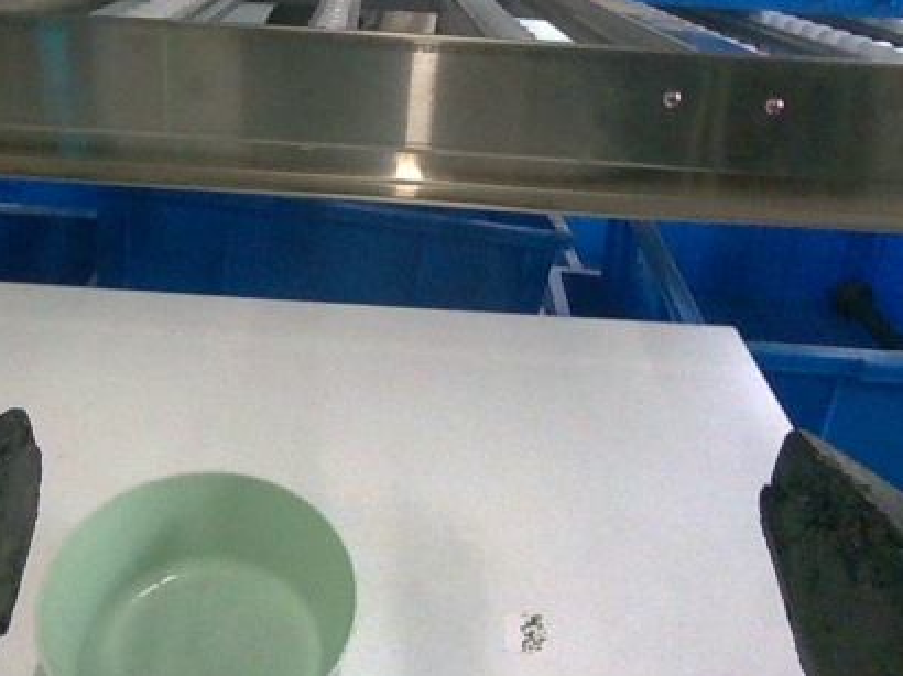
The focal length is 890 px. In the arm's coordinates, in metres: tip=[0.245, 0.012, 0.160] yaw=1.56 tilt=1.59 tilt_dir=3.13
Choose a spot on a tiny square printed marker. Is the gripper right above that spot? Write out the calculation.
Tiny square printed marker: pixel (529, 633)
Going straight down, the gripper lands: below the image
Offset right in the image ≈ 0.083 m
Offset up in the image ≈ 0.176 m
Image right, in the arm's axes = (cos(yaw), sin(yaw)) = (cos(1.56), sin(1.56)) = (0.011, 1.000)
Image up, in the arm's axes = (-sin(yaw), cos(yaw)) = (-1.000, 0.011)
Move = offset right × image right + offset up × image up = 0.083 × (0.011, 1.000) + 0.176 × (-1.000, 0.011) = (-0.175, 0.085) m
Goal = tip + move = (0.245, 0.012) + (-0.175, 0.085) = (0.070, 0.097) m
Length of the move = √((-0.175)² + 0.085²) = 0.195 m
Lined up (within 0.02 m)? 0.195 ≥ 0.02, so no
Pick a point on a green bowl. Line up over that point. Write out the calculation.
Green bowl: pixel (194, 604)
Going straight down, the gripper lands: below the image
Offset right in the image ≈ -0.062 m
Offset up in the image ≈ 0.181 m
Image right, in the arm's axes = (cos(yaw), sin(yaw)) = (cos(1.56), sin(1.56)) = (0.011, 1.000)
Image up, in the arm's axes = (-sin(yaw), cos(yaw)) = (-1.000, 0.011)
Move = offset right × image right + offset up × image up = -0.062 × (0.011, 1.000) + 0.181 × (-1.000, 0.011) = (-0.182, -0.060) m
Goal = tip + move = (0.245, 0.012) + (-0.182, -0.060) = (0.063, -0.048) m
Length of the move = √((-0.182)² + (-0.060)²) = 0.192 m
Already lined up (within 0.02 m)? 0.192 ≥ 0.02, so no
